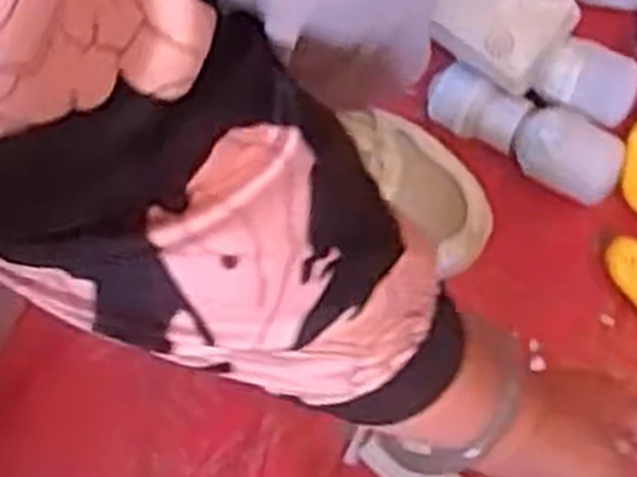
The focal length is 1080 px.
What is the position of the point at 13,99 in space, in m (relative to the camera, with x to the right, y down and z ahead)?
(-0.063, -0.029, 0.240)

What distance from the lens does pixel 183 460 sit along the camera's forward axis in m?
0.688

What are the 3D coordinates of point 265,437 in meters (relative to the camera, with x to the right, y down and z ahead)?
(-0.030, 0.121, 0.678)

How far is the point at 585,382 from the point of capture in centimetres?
51.4

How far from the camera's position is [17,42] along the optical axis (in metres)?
0.233

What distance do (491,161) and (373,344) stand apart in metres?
0.307

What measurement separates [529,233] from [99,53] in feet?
1.468

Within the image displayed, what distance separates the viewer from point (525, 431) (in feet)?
1.533

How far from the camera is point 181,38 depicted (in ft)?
0.937

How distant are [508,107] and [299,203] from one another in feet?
1.127

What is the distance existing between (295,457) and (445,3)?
0.947 ft

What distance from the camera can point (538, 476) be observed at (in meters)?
0.472

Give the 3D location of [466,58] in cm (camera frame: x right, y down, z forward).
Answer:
(9.3, -11.2, 66.3)

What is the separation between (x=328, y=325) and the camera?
1.244ft

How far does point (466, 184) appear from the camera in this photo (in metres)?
0.660

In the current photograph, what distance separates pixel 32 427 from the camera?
0.714 meters
